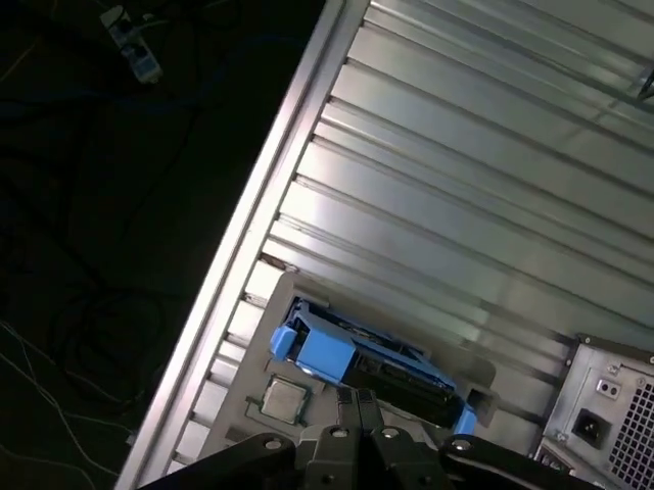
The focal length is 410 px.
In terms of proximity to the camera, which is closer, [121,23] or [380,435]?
[380,435]

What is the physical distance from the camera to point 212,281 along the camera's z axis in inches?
14.54

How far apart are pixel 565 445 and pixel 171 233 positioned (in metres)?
1.09

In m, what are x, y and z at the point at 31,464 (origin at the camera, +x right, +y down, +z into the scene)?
(-0.871, 0.633, 1.179)

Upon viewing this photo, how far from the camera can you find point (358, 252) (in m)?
0.38

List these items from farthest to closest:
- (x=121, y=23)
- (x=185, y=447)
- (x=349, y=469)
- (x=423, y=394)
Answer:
(x=121, y=23) → (x=185, y=447) → (x=423, y=394) → (x=349, y=469)

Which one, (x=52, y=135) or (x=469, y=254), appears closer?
(x=469, y=254)

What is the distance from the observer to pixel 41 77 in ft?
3.81

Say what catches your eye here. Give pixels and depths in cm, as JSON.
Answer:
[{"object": "disk", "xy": [360, 371], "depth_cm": 21.8}, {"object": "processor chip", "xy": [284, 399], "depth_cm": 35.0}, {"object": "grey fixture plate", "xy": [272, 304], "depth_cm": 36.5}]

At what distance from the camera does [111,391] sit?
1.18 metres

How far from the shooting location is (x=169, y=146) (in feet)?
3.90

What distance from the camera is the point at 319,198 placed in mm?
375

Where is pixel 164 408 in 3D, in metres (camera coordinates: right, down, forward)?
(-0.148, 0.144, 0.365)

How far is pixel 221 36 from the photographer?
120.4 cm

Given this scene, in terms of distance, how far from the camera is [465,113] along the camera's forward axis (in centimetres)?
38.1

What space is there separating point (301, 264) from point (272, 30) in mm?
1092

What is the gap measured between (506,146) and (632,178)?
0.13 metres

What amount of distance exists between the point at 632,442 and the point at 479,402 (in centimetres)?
10.8
